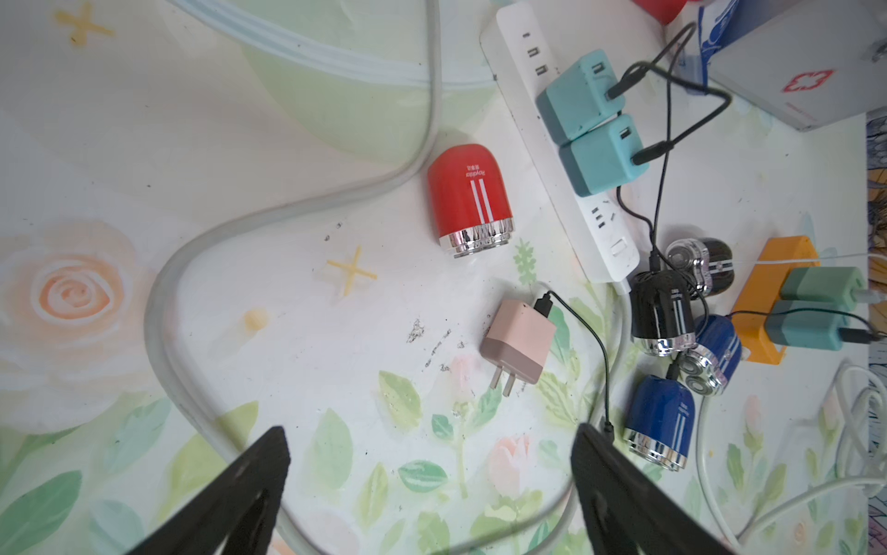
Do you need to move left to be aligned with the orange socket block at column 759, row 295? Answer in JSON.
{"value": false}
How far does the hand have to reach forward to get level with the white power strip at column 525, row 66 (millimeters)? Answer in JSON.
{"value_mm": 221}
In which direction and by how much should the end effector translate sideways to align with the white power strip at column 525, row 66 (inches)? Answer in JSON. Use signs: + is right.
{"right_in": 2.8}
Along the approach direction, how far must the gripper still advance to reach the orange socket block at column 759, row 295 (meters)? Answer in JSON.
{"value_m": 0.237}
